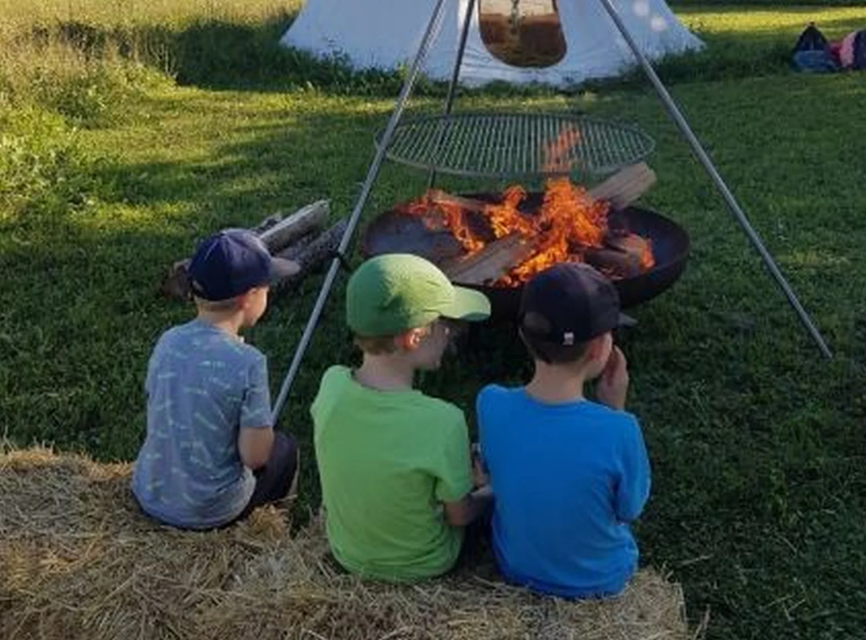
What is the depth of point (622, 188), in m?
6.172
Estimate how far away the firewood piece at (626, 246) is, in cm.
572.7
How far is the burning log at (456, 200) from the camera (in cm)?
617.6
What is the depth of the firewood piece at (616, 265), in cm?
553.1
